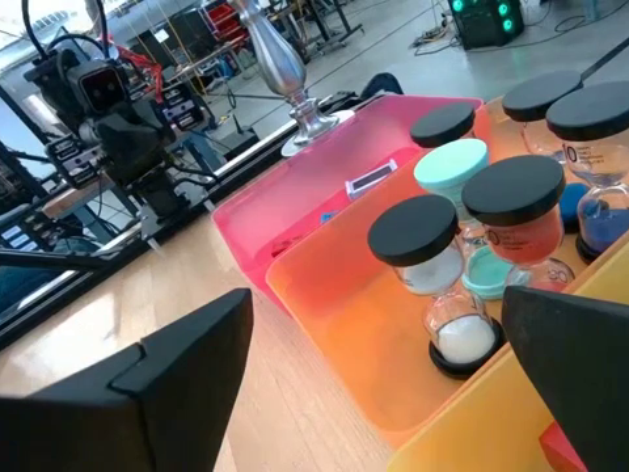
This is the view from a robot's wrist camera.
Prompt: does the camera sit more than 120in from point (247, 64)
Response: yes

Prompt: How much distance separates the camera from point (222, 83)?
Response: ~166.8in

Prompt: Say the depth of point (541, 147).
Response: ~10.2in

